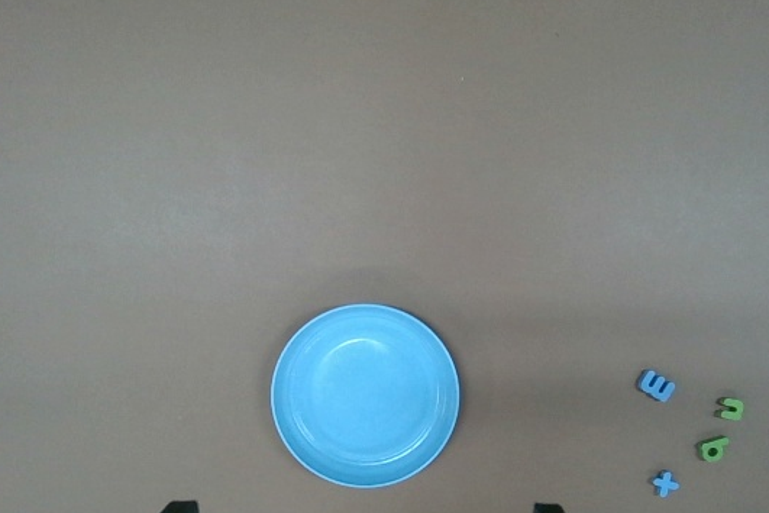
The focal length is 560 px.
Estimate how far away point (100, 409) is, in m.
0.615
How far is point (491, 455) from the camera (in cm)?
63.3
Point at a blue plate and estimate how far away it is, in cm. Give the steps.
Pixel: (365, 396)
Endpoints: (270, 396), (461, 396)
Apparent span = 461 - 270 = 191 px
Physical span ≈ 20.3 cm
Depth = focal length * physical span / apparent span = 560 * 20.3 / 191 = 59.5 cm
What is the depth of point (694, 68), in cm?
59.6
